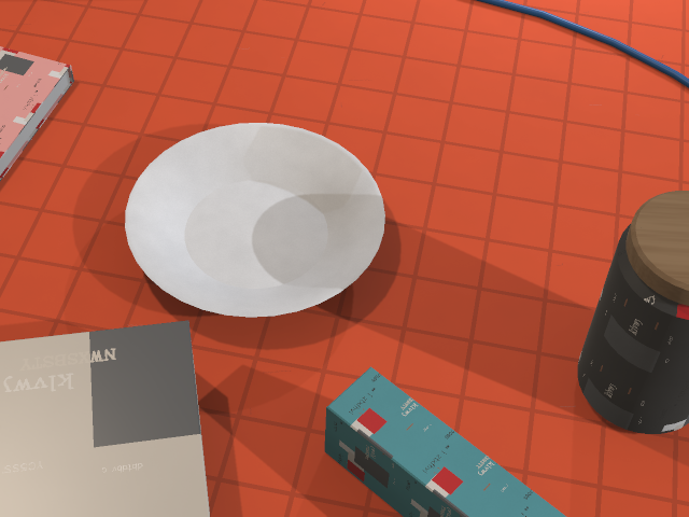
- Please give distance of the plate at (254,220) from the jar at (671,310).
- Approximately 28.7 cm
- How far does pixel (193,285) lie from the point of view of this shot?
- Approximately 70.2 cm
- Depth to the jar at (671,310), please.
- Approximately 57.3 cm
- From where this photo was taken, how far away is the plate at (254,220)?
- Approximately 74.9 cm
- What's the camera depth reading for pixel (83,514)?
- Approximately 56.2 cm
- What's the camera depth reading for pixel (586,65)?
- Approximately 86.4 cm
